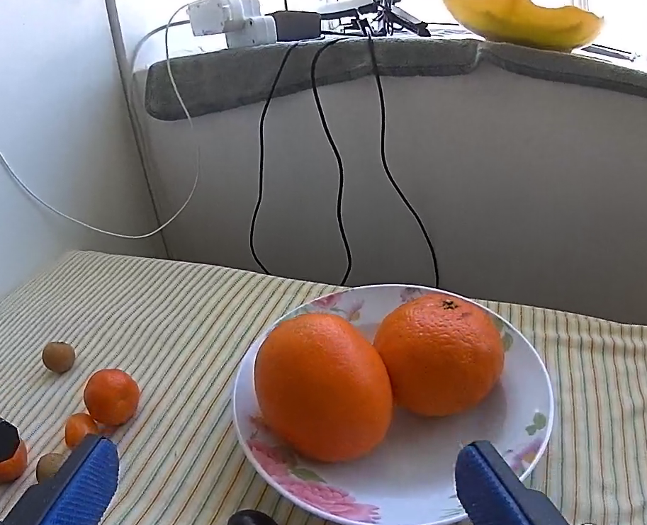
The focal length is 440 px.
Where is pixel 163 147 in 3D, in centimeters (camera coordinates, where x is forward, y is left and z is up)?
(56.0, 21.6, 16.4)

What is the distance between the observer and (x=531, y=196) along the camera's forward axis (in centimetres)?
42.4

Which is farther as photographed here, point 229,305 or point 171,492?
point 229,305

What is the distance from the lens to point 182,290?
1.216ft

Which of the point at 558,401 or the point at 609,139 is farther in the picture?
the point at 609,139

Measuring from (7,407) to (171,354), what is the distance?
0.142 m

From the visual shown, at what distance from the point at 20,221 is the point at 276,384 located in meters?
0.412

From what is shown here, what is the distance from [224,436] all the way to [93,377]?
9.3 centimetres

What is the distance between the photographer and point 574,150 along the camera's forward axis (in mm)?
382

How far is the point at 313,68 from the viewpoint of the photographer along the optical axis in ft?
1.385

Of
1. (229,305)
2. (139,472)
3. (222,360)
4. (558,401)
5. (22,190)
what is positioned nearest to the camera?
(139,472)

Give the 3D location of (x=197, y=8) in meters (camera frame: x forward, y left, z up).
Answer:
(0.492, 0.156, 0.343)

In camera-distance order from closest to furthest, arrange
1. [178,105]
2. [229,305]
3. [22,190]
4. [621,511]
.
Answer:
[621,511] < [229,305] < [22,190] < [178,105]

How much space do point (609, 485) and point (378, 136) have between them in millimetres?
377

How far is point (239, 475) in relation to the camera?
0.212 m

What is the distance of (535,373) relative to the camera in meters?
0.221

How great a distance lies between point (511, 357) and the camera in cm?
24.0

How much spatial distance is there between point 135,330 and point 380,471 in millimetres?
228

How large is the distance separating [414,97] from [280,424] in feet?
1.149

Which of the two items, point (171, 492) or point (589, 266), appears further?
point (589, 266)

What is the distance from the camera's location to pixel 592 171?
38.3cm

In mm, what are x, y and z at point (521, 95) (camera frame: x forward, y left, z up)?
(377, -196, 169)

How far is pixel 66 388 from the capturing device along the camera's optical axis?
27.5 centimetres
